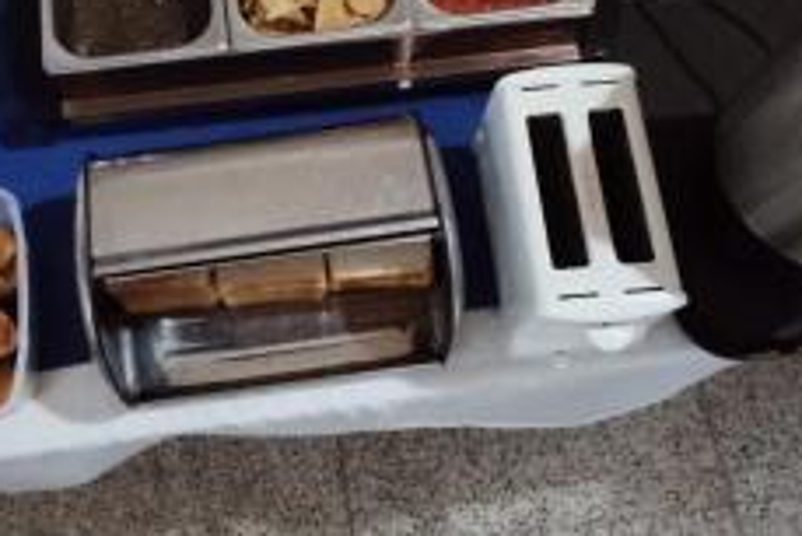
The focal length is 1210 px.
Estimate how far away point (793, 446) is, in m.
1.92
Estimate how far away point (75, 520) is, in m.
1.91
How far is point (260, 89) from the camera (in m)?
1.28
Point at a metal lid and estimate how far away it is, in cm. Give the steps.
Pixel: (260, 197)
Endpoints: (89, 222), (432, 173)
Apparent size = √((432 − 89)² + (222 − 173)²) = 346 px
Actual size ≈ 31.7 cm
Distance = focal length × actual size / apparent size = 1210 × 31.7 / 346 = 110.9 cm
